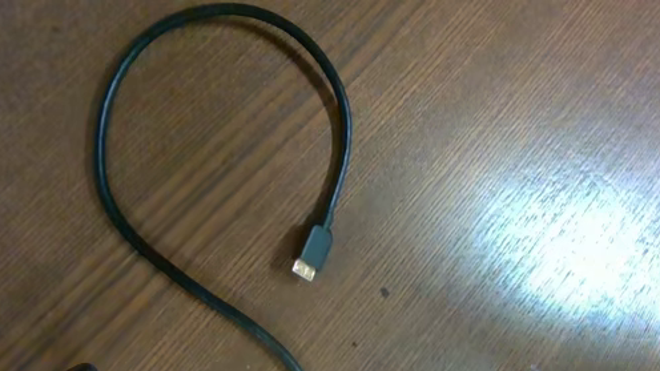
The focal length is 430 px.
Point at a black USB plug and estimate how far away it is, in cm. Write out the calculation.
Pixel: (320, 241)
Endpoints: (301, 277), (326, 228)
Apparent size = sqrt((326 - 301)^2 + (277 - 228)^2) = 55 px
Real size ≈ 2.7 cm
Distance = focal length * real size / apparent size = 430 * 2.7 / 55 = 21.1 cm
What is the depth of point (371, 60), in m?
0.24
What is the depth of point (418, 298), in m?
0.23
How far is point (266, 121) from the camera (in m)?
0.22
